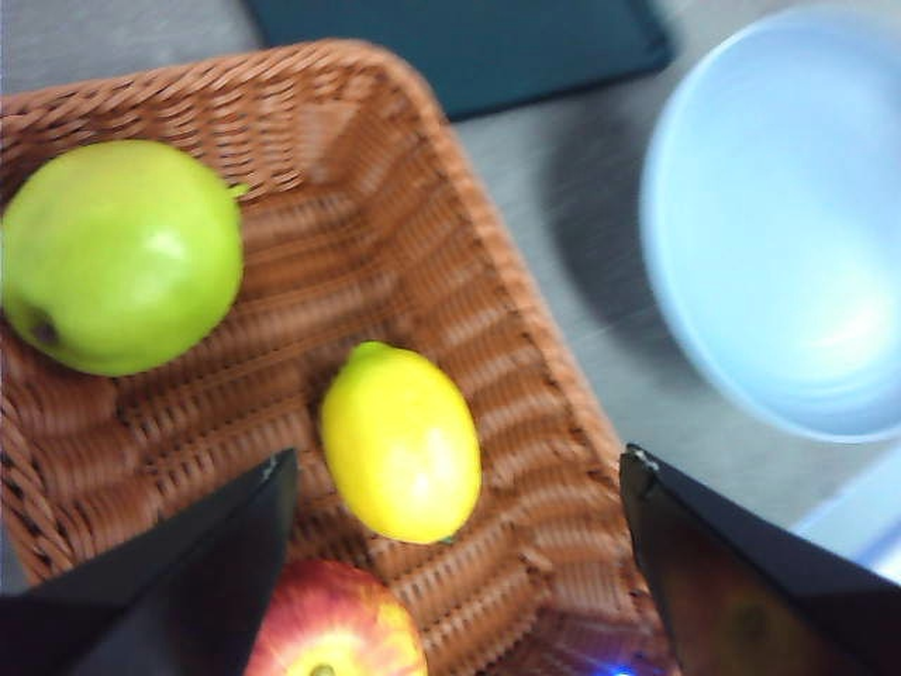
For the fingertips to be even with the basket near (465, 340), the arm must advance 152 mm.
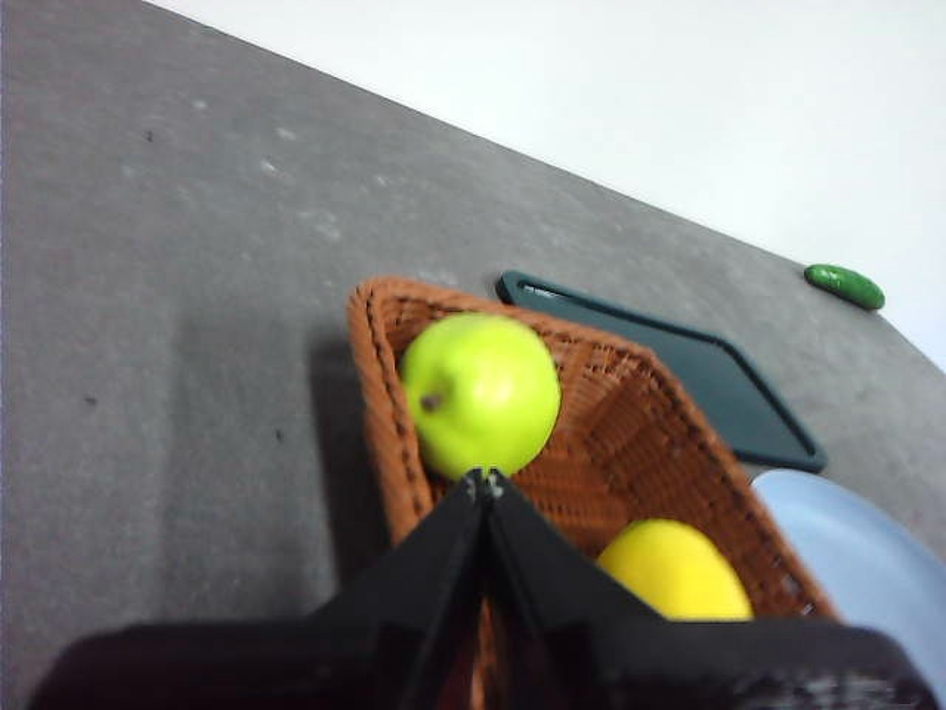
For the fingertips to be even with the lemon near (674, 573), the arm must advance 93 mm.
